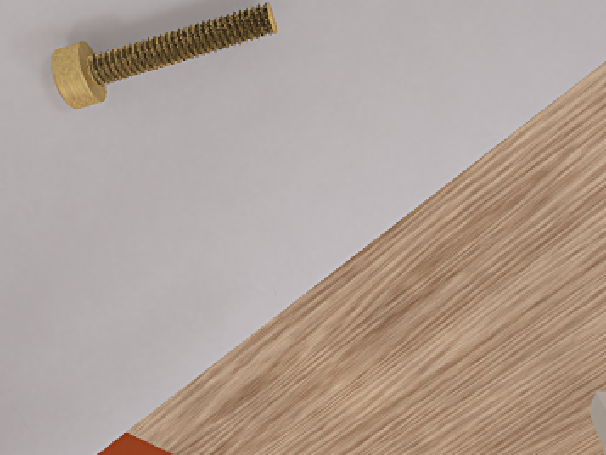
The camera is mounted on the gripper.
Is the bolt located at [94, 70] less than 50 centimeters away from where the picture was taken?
Yes
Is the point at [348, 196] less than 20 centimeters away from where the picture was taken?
No
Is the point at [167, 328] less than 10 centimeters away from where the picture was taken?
No
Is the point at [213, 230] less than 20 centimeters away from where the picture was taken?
No
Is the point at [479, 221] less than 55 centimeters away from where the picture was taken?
Yes
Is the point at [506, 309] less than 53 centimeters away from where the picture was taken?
Yes
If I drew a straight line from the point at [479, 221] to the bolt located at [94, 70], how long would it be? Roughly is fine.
Approx. 15 centimeters
